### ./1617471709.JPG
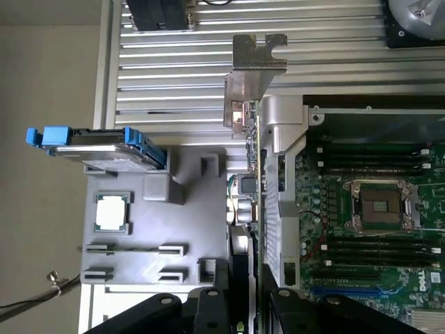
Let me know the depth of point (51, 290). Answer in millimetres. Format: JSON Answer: {"answer_mm": 561}
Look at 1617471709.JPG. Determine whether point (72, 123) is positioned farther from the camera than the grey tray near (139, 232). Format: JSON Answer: {"answer": true}
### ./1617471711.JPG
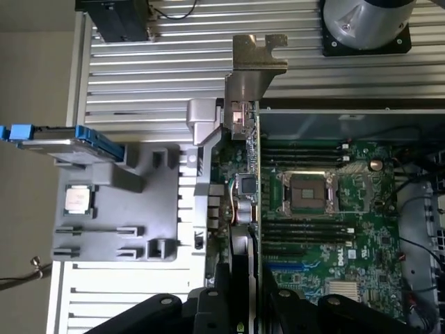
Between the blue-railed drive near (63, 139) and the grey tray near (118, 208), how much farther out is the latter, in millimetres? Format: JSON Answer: {"answer_mm": 131}
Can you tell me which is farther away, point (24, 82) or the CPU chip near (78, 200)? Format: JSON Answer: {"answer": "point (24, 82)"}
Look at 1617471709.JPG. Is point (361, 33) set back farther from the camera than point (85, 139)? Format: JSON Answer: {"answer": true}
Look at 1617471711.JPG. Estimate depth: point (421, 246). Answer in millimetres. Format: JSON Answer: {"answer_mm": 406}
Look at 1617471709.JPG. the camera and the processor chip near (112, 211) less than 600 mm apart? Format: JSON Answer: {"answer": true}
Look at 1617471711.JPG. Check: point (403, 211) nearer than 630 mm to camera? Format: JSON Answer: {"answer": true}
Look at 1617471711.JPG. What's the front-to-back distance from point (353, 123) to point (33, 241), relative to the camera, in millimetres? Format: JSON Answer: {"answer_mm": 999}
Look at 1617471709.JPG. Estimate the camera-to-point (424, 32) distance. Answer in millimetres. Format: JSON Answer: {"answer_mm": 432}
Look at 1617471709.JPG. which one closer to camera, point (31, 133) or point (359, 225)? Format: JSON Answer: {"answer": "point (31, 133)"}
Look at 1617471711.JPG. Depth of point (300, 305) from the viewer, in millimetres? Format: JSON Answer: {"answer_mm": 96}
